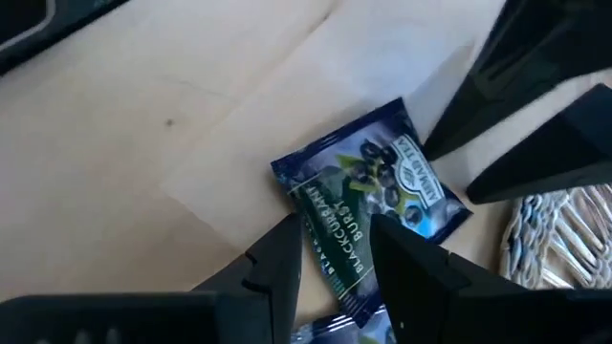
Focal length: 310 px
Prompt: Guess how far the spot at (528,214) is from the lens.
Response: 13.9 centimeters

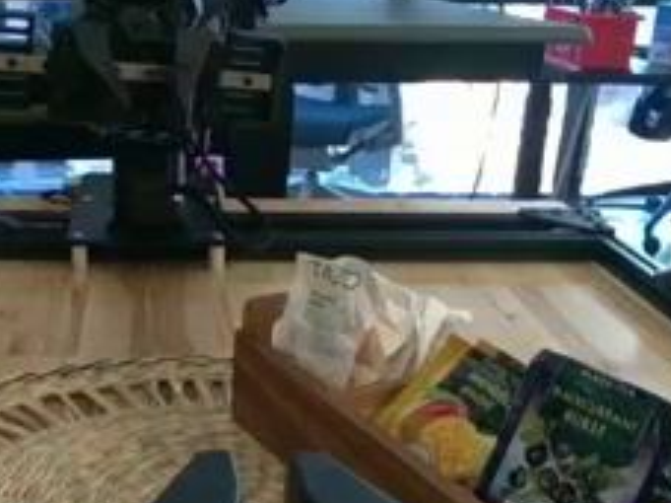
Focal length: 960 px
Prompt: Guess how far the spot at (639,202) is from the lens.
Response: 388.9 centimeters

